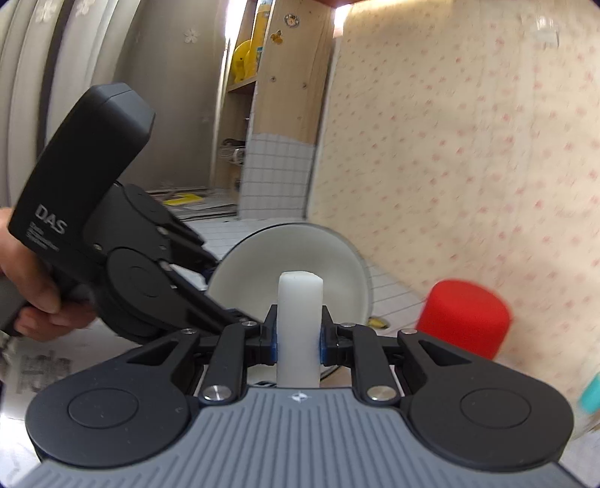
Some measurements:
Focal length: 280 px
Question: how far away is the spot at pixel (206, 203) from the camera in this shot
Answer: ~54.5 cm

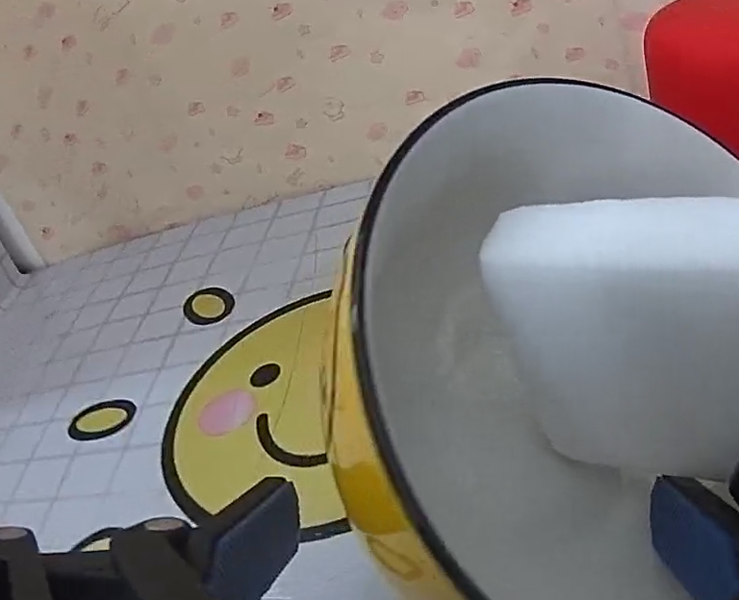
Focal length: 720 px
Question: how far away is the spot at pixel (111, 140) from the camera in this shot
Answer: ~35.8 cm

